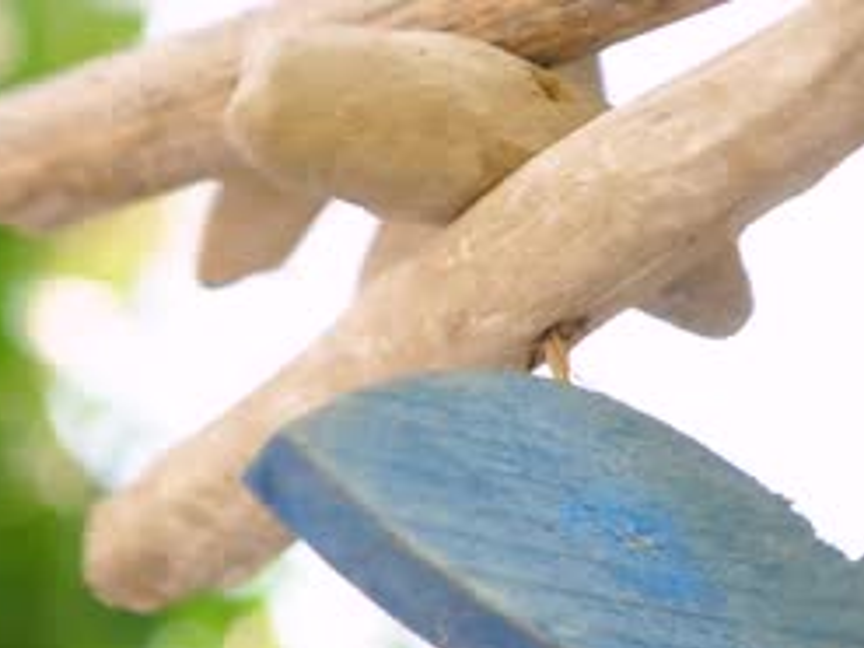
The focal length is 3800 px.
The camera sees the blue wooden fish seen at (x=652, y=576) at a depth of 16.5 inches.
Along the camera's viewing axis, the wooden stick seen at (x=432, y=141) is 17.6 inches out.
